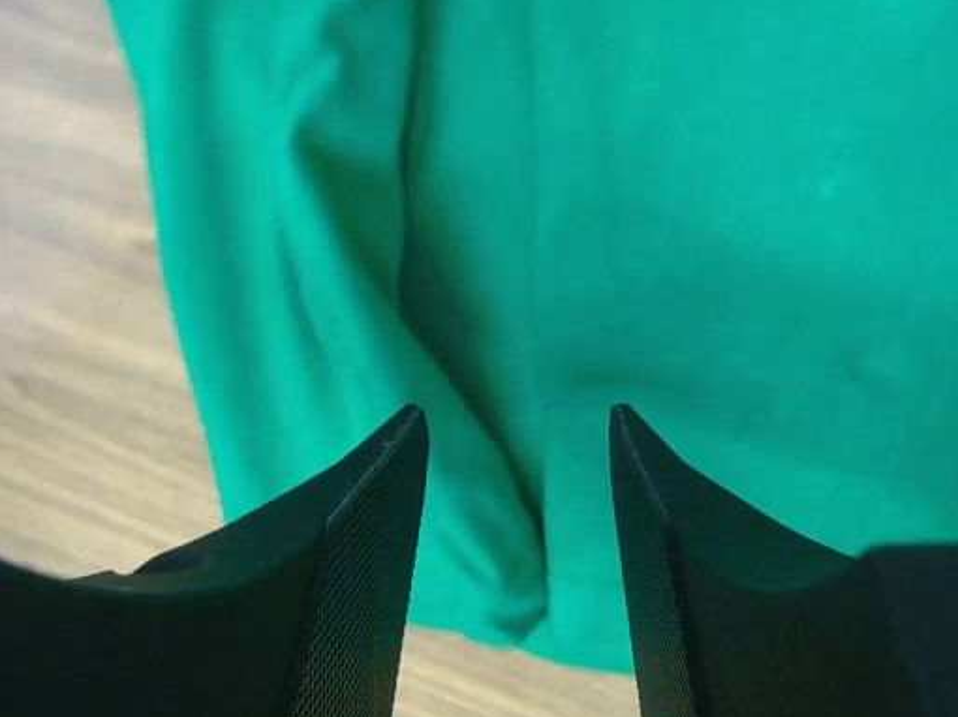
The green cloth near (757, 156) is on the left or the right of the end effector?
right
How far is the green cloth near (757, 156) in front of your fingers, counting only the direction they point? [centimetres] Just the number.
4.1
